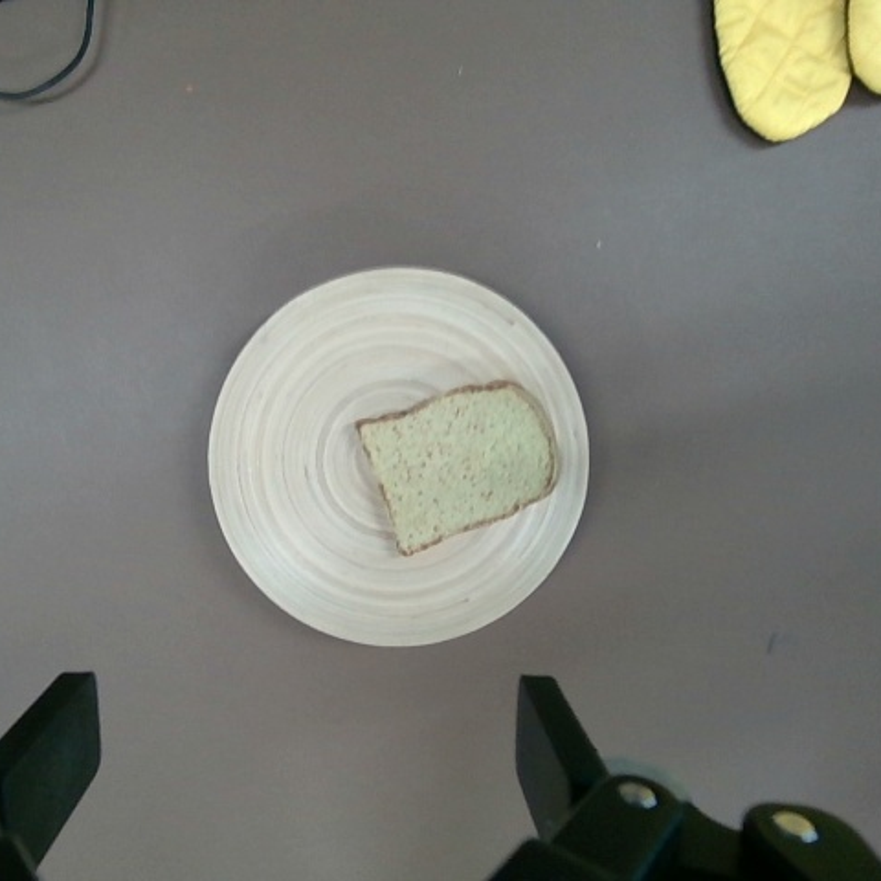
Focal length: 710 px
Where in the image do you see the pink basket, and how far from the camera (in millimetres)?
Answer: No pink basket in view
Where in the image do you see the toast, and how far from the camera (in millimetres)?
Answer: (461, 465), 573 mm
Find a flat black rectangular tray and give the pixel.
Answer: Not visible
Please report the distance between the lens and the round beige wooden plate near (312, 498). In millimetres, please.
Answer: 598 mm
